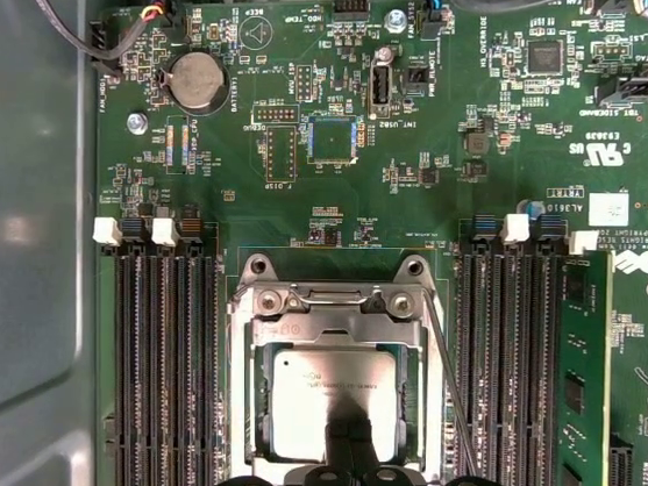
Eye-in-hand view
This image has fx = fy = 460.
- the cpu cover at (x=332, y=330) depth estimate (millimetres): 160
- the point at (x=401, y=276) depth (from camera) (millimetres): 162
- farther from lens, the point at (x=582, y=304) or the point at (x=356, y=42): point at (x=356, y=42)
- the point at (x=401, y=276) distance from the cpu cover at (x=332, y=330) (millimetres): 31
